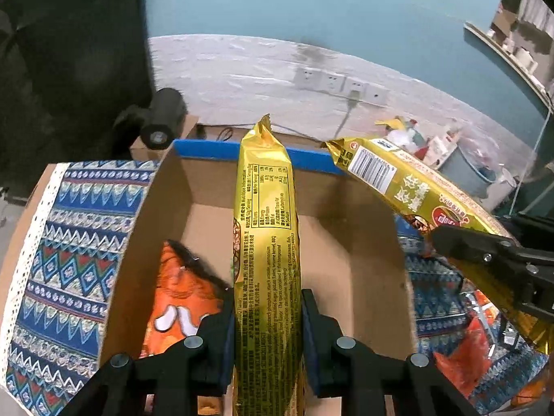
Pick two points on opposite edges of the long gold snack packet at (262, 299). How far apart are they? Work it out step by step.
True size ≈ 2.9 cm
Edges: (234, 299), (301, 300)
Size in pixels = √((301 − 234)² + (300 − 299)²) = 67 px
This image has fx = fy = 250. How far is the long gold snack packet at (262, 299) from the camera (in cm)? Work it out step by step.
Distance = focal length × true size ÷ size in pixels = 250 × 2.9 ÷ 67 = 10.8 cm
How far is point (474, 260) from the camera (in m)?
0.102
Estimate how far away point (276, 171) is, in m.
0.129
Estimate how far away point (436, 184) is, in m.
0.123
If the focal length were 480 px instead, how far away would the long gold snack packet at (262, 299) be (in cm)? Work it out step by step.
Distance = focal length × true size ÷ size in pixels = 480 × 2.9 ÷ 67 = 20.8 cm
